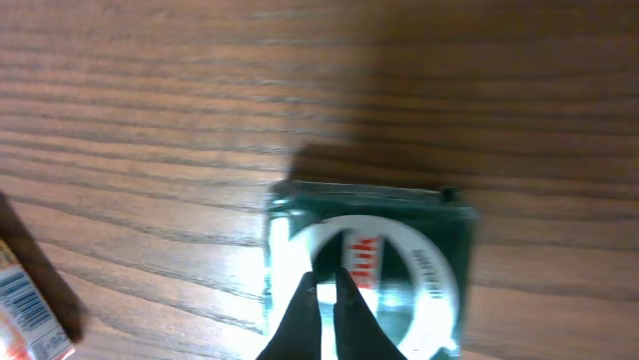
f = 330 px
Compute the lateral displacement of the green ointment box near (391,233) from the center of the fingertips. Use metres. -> 0.022 m to the right
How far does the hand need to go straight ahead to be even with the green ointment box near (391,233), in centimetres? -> About 0.9 cm
